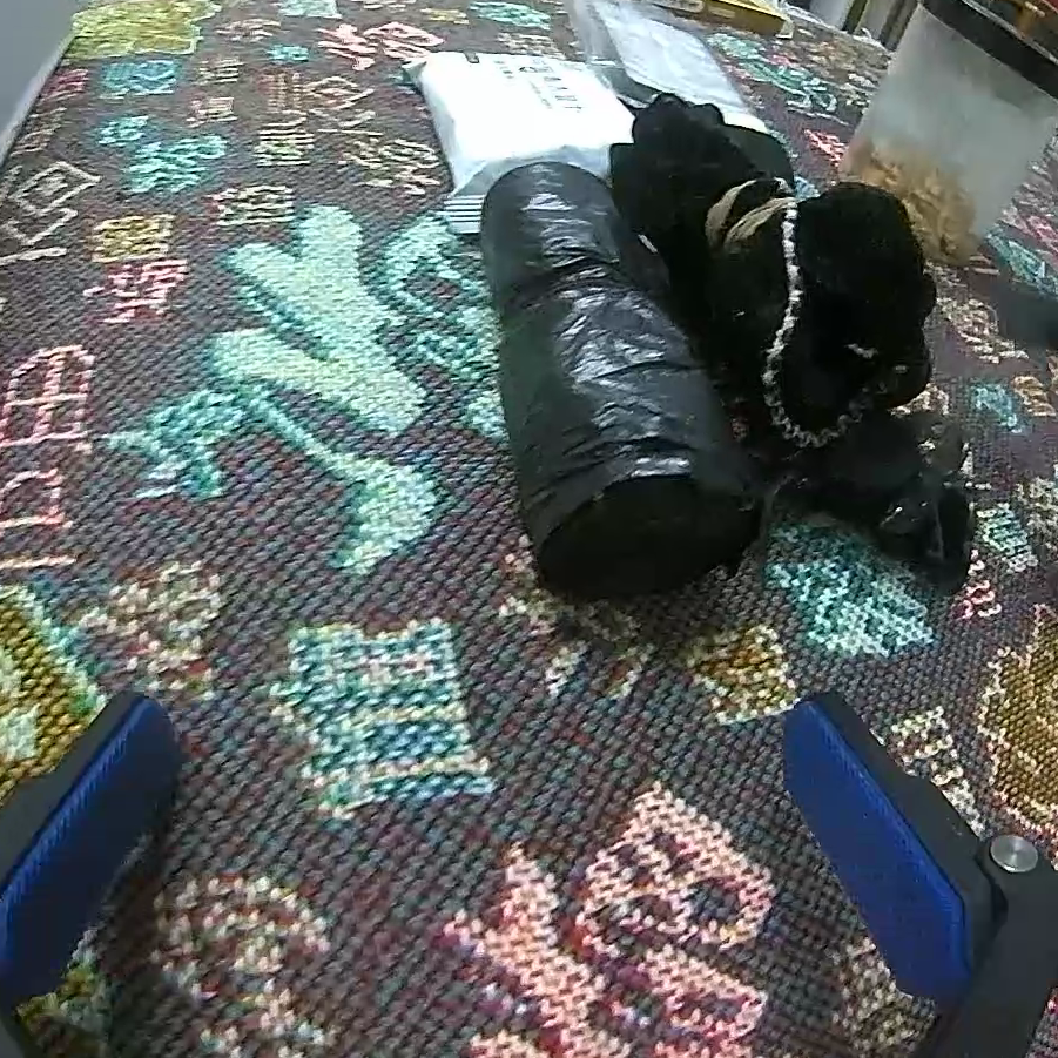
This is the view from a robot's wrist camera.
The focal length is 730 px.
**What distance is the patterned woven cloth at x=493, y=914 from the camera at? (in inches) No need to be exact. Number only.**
4

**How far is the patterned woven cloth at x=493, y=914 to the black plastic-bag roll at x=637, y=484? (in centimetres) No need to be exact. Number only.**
7

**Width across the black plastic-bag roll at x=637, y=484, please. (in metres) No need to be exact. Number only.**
0.04

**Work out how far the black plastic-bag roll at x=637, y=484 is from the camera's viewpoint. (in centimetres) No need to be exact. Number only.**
11

